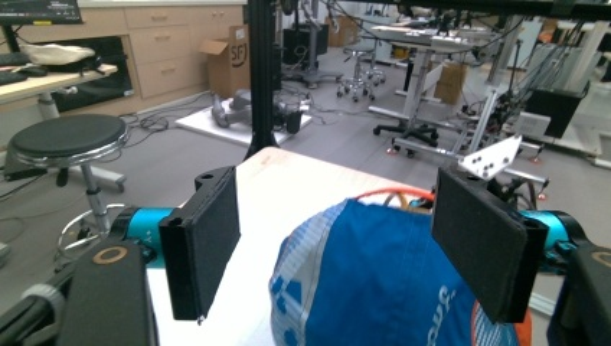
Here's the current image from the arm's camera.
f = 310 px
Input: How much distance separates the camera from pixel (173, 51)? Answer in a sentence.
Output: I'd estimate 9.2 ft.
Input: what depth is pixel (303, 121) at
Tell me briefly.
Output: About 8.7 ft from the camera.
Input: Work out how far pixel (18, 264) is from the camera's viewpoint. Tell me briefly.
Output: Somewhere near 4.0 ft.
Input: Need depth of pixel (561, 104) from the camera. Tell me briefly.
Output: 7.9 ft.
Input: Please tell me the depth of pixel (216, 116) as seen from the camera. Tell me briefly.
Output: Around 8.1 ft.
